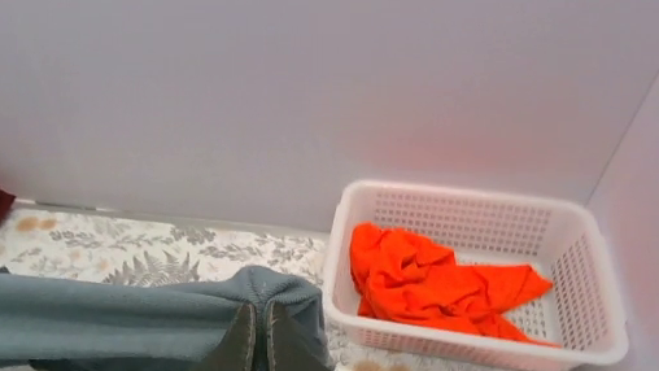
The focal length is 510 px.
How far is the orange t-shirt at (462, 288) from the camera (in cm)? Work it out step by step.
True size ≈ 25.9 cm
Edge pixels: (350, 266), (531, 302)
Apparent size = √((531 − 350)² + (302 − 266)²) = 185 px
Depth = focal length × true size / apparent size = 510 × 25.9 / 185 = 71.4 cm
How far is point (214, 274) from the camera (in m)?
0.805
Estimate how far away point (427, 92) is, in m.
0.657
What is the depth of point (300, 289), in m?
0.148
